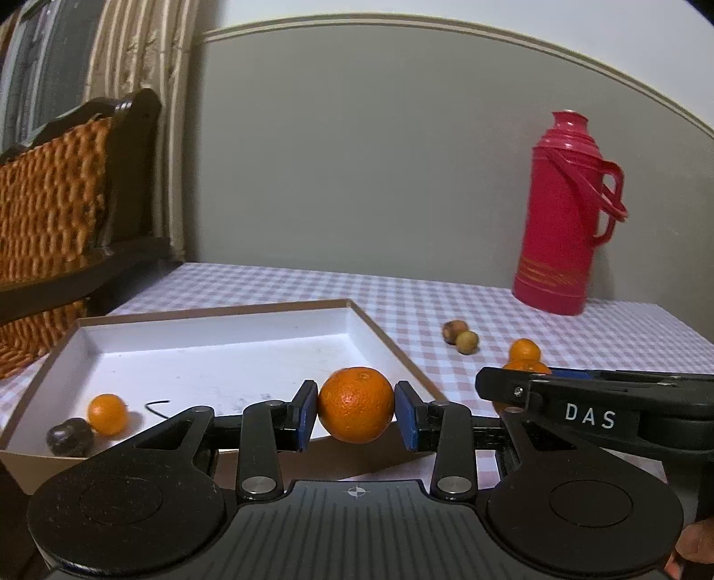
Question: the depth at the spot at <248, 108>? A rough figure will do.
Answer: 58 cm

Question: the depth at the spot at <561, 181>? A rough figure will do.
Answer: 44 cm

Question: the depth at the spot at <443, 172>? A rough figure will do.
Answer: 59 cm

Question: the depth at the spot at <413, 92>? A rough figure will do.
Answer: 54 cm

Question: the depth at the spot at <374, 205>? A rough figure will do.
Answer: 63 cm

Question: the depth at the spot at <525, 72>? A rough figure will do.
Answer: 49 cm

